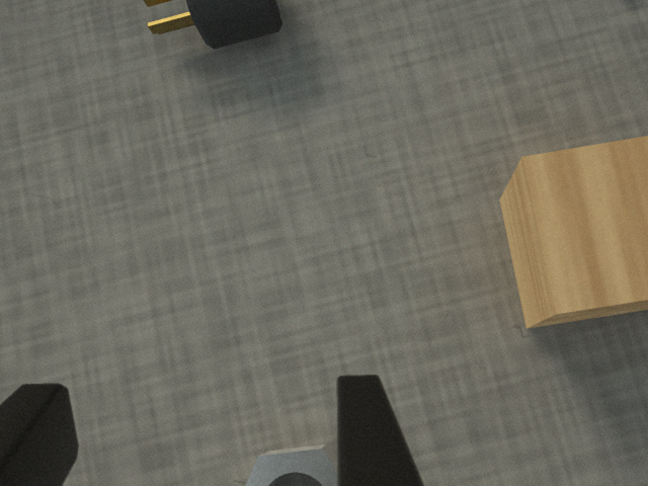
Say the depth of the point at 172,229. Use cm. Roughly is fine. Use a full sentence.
From the lens, the point at 172,229 is about 28 cm away.
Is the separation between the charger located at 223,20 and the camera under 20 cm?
No
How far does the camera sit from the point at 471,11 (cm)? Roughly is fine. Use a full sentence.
From where the picture was taken, the point at 471,11 is about 29 cm away.
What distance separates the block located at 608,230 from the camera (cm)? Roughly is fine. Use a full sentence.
The range from the camera to the block located at 608,230 is 21 cm.
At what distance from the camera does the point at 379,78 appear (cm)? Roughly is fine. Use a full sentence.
Relative to the camera, the point at 379,78 sits at a depth of 29 cm.
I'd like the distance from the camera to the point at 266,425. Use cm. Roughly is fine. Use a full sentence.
From the viewpoint of this photo, the point at 266,425 is 26 cm away.
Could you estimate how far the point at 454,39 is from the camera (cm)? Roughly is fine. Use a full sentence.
Relative to the camera, the point at 454,39 sits at a depth of 29 cm.
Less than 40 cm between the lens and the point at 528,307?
Yes
